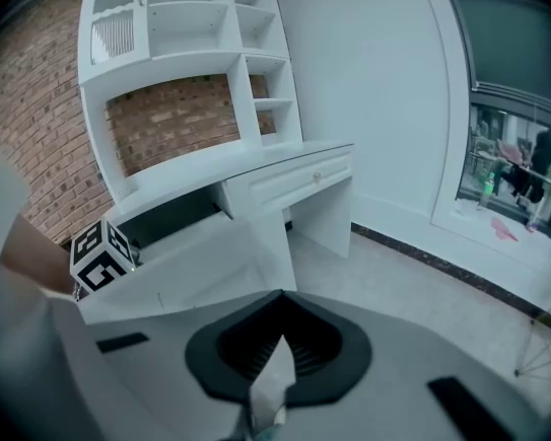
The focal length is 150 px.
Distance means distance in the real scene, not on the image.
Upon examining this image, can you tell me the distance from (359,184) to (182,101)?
1209 millimetres

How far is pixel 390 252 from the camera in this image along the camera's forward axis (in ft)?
2.88

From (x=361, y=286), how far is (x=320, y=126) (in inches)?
43.32

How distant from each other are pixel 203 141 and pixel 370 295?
1308mm

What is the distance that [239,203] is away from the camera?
1.310 feet

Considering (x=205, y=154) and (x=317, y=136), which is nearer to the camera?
(x=205, y=154)

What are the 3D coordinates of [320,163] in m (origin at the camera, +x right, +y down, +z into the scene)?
(0.156, -0.203, 0.509)

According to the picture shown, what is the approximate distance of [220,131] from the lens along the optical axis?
84.7cm

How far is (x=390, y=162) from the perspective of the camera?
2.335 ft

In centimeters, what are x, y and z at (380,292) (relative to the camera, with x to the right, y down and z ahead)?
(57.6, 40.9, 70.0)

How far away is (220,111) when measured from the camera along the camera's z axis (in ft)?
2.61

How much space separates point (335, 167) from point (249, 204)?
14.89 inches

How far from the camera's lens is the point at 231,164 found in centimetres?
43.9

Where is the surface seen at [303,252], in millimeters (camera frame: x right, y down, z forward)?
(206, 240, 1099)

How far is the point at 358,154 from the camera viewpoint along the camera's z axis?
33.32 inches

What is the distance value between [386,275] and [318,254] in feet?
1.54

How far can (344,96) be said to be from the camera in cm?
72.0

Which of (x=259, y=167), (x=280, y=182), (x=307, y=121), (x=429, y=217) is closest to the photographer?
(x=259, y=167)

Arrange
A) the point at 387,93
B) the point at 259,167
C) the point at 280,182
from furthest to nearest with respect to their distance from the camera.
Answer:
the point at 387,93, the point at 280,182, the point at 259,167

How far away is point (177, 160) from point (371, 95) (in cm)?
111.5

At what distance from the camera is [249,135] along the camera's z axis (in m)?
0.76

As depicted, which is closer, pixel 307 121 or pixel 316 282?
pixel 316 282
